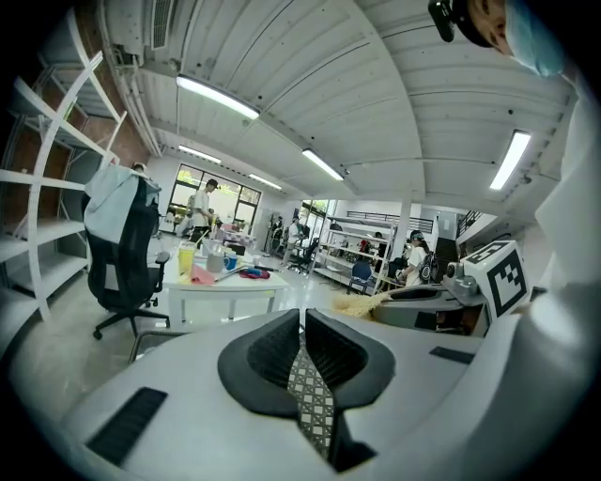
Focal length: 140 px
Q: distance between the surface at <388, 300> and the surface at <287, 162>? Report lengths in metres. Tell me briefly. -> Roughly 4.0 meters.
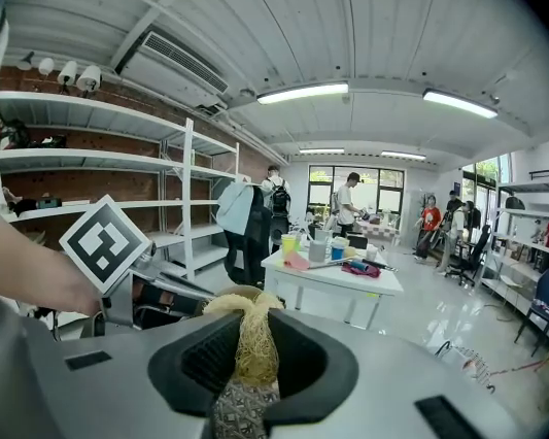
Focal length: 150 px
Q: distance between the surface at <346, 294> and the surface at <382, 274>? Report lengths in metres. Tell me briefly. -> Roughly 0.2 meters.
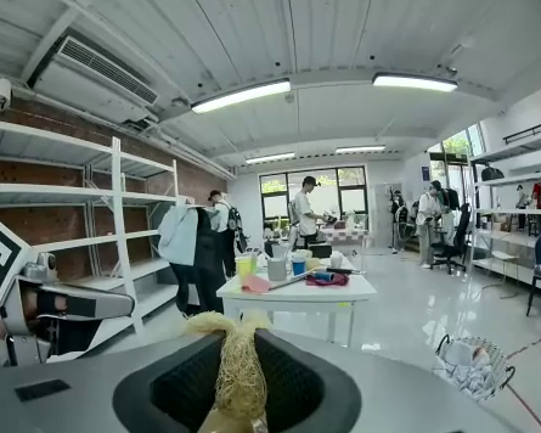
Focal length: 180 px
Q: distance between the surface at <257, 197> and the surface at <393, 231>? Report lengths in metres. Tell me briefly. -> Roughly 3.9 meters.
